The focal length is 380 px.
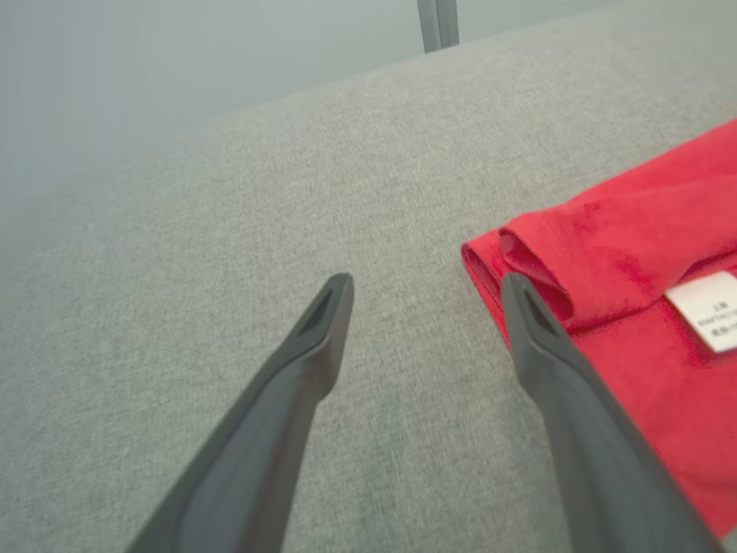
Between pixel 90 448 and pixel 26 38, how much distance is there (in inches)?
25.42

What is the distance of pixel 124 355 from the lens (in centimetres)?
19.8

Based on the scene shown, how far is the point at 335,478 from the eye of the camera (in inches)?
5.40

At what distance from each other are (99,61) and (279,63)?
257mm

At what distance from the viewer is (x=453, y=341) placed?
153mm

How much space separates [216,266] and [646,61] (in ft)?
1.045

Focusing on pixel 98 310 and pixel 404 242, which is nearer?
pixel 404 242

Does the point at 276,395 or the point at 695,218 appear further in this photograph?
the point at 695,218

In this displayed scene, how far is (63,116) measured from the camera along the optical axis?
61.4 cm

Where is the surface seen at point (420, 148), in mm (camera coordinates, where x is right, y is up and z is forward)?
(34, 83, 237)

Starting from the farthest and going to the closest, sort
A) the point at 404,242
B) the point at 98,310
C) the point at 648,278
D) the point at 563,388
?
the point at 98,310 > the point at 404,242 > the point at 648,278 > the point at 563,388

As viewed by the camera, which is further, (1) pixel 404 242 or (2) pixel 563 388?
(1) pixel 404 242

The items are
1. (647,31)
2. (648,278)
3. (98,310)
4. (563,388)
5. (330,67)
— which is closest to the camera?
(563,388)

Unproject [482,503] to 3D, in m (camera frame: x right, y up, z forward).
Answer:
(0.038, -0.075, 0.121)

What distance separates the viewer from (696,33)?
241mm

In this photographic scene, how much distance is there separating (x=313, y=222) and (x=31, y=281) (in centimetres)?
20.5

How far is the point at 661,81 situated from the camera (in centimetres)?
21.5

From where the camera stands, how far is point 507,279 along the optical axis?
96mm

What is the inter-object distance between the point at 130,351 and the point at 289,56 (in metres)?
0.566

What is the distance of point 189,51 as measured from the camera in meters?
0.577

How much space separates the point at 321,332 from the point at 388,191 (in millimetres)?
148

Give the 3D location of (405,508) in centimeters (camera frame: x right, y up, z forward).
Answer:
(1.3, -7.8, 12.6)

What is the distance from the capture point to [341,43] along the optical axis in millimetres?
602
